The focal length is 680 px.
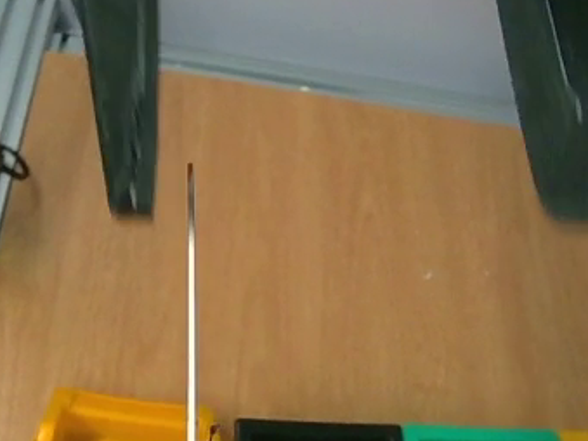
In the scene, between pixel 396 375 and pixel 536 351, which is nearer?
pixel 396 375

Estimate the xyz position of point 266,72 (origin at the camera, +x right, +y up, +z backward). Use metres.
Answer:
(-0.033, 0.166, -0.774)

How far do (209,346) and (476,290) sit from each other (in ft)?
0.867

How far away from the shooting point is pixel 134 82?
0.080 metres

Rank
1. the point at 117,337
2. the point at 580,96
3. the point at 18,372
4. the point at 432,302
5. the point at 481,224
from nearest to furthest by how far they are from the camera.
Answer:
the point at 580,96 < the point at 18,372 < the point at 117,337 < the point at 432,302 < the point at 481,224

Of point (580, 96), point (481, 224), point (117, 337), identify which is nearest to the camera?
point (580, 96)

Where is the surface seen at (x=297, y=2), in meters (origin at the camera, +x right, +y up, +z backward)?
(0.002, 0.230, -0.737)

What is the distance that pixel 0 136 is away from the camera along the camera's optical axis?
23.93 inches

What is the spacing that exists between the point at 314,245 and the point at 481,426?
0.687 ft

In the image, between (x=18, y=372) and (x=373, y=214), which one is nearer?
(x=18, y=372)

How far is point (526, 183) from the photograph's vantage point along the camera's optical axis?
76.0 centimetres

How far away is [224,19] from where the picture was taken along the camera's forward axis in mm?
754

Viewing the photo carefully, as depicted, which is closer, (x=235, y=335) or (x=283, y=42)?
(x=235, y=335)

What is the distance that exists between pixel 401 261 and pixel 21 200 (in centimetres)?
35.6

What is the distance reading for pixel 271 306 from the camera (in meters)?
0.600

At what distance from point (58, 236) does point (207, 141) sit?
18.0cm

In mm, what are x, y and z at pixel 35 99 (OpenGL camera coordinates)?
(-252, 119, -642)

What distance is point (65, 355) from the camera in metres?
0.525

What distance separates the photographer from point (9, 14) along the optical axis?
0.684 meters

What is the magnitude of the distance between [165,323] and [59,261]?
10.6cm

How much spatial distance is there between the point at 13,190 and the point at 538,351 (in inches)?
19.64

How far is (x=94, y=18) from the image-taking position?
0.078m

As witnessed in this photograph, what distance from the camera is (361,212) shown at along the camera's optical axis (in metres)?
0.681
